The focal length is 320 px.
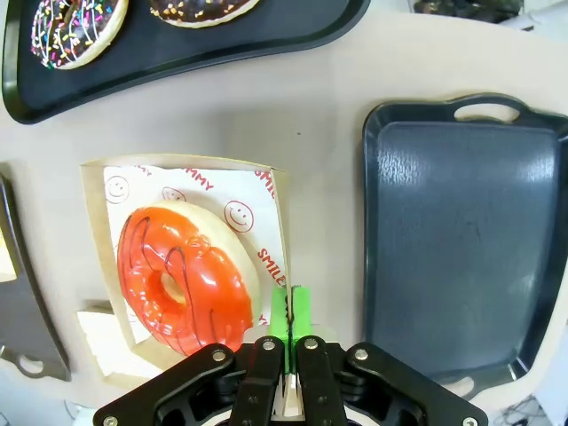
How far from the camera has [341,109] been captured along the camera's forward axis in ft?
1.009

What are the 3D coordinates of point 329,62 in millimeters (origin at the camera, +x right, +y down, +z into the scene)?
(44, -158, 294)

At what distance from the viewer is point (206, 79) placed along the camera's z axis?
306 mm

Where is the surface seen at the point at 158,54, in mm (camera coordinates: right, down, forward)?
(-137, -179, 298)

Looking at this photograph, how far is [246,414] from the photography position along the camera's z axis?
0.071 m

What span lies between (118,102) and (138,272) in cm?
25.6

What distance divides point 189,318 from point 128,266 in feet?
0.143

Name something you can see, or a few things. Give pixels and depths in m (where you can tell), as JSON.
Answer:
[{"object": "sprinkled donut", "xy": [75, 30], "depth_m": 0.250}, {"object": "black tray", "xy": [461, 231], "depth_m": 0.330}, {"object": "paper-lined box", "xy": [182, 163], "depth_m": 0.148}, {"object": "red donut", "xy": [182, 278], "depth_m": 0.145}, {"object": "small tray", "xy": [178, 55], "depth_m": 0.298}, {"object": "dark donut", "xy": [200, 10]}]

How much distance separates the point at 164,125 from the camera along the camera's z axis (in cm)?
32.3

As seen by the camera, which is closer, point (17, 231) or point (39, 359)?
point (17, 231)

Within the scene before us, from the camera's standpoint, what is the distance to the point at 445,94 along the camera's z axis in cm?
29.3

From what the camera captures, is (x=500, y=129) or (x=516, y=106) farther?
(x=500, y=129)

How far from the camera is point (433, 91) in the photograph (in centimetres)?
29.3

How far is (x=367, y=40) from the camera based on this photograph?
0.284 m

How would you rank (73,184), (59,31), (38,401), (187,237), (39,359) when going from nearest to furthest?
(187,237), (59,31), (73,184), (39,359), (38,401)

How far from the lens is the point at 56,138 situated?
0.333m

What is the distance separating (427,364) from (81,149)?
1.758ft

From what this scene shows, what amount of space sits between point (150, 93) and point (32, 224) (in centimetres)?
27.5
